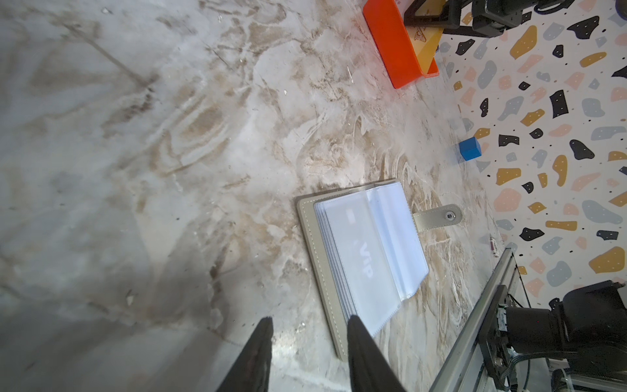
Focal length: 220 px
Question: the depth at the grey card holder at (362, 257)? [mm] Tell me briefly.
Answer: Close to 169 millimetres.

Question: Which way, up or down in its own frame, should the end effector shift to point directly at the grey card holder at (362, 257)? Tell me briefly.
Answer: The gripper should go down.

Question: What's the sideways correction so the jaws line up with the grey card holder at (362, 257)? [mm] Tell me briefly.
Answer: About 43 millimetres right.

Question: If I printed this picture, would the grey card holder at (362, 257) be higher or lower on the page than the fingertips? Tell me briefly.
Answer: In the picture, the grey card holder at (362, 257) appears higher than the fingertips.

